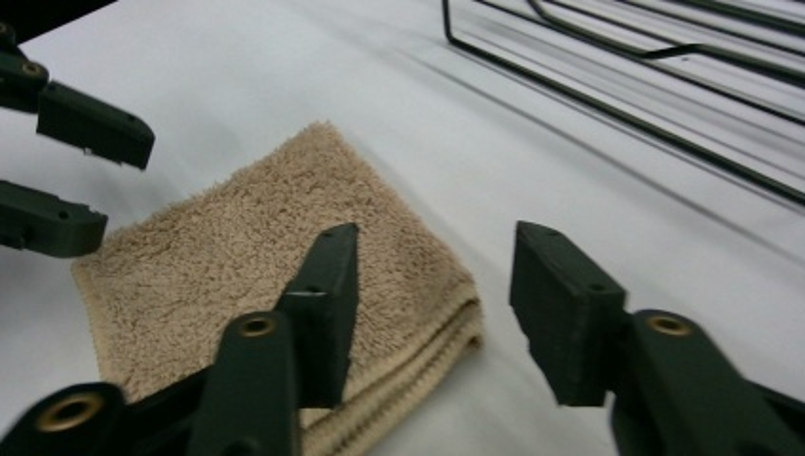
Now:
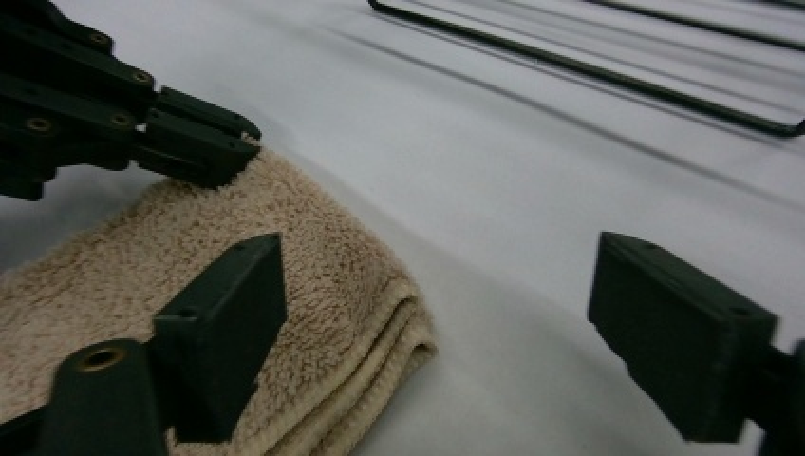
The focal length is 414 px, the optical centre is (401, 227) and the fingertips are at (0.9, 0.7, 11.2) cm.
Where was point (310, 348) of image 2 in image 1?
[380, 329]
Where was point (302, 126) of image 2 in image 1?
[379, 137]
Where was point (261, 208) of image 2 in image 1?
[339, 203]
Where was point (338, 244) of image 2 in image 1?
[413, 245]
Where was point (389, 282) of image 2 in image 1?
[458, 284]
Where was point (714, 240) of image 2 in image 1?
[737, 287]
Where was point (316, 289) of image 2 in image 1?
[388, 281]
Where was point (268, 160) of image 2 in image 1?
[352, 162]
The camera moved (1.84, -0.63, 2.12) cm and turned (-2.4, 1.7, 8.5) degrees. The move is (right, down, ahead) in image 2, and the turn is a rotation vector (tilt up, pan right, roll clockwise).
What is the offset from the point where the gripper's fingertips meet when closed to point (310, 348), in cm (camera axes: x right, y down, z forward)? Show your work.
In image 1: (380, 329)
Lens distortion: small
Corrected for the turn = (380, 329) rotated by (2.4, -1.7, -8.5) degrees = (382, 314)
Parallax in x = 382 - 310 = 72 px
Pixels from centre = 382 - 401 = -19 px
Depth = (focal length · move right - pixels from centre · move ahead) / parallax = (414 · 1.84 - (-19) · 2.12) / 72 = (761.76 - (-40.28)) / 72 = 802.04 / 72 = 11.1 cm
Right of the camera = (x - centre x) · depth / focal length = (310 - 401) · 11.1 / 414 = -2.4 cm
Down from the camera = (y - centre y) · depth / focal length = (348 - 227) · 11.1 / 414 = 3.2 cm
From the fingertips = (right, down, depth) - fingertips = (-2.4, 3.2, 11.1) - (0.9, 0.7, 11.2) = (-3.3, 2.5, -0.1) cm
Between the fingers? no
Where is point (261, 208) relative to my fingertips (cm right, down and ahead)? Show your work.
In image 1: (339, 203)
Lens distortion: small
Corrected for the turn = (339, 203) rotated by (2.4, -1.7, -8.5) degrees = (322, 196)
Parallax in x = 322 - 261 = 61 px
Pixels from centre = 322 - 401 = -79 px
Depth = (focal length · move right - pixels from centre · move ahead) / parallax = (414 · 1.84 - (-79) · 2.12) / 61 = (761.76 - (-167.48)) / 61 = 929.24 / 61 = 15.2 cm
Right of the camera = (x - centre x) · depth / focal length = (261 - 401) · 15.2 / 414 = -5.1 cm
Down from the camera = (y - centre y) · depth / focal length = (208 - 227) · 15.2 / 414 = -0.7 cm
From the fingertips = (right, down, depth) - fingertips = (-5.1, -0.7, 15.2) - (0.9, 0.7, 11.2) = (-6.0, -1.4, 4.0) cm
Between the fingers? no
